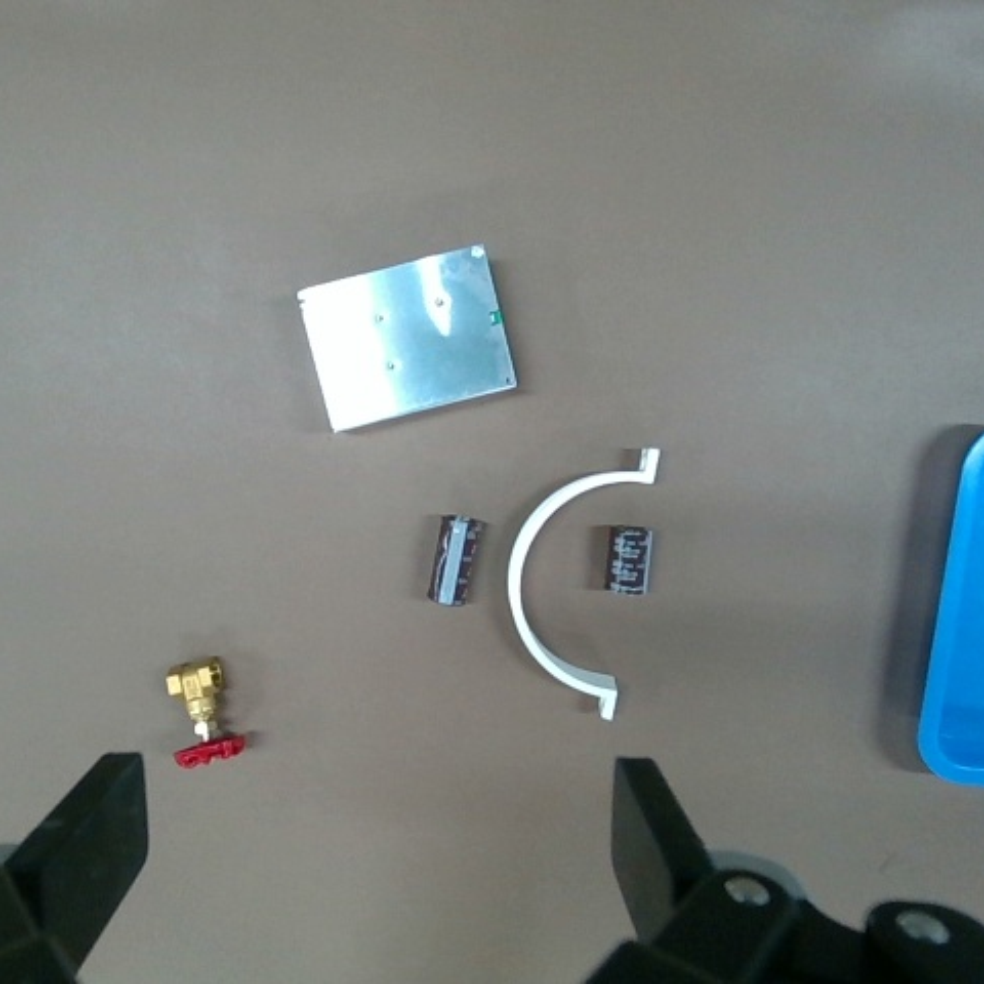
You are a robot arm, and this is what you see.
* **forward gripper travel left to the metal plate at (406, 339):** 0.391 meters
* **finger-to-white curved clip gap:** 0.439 meters
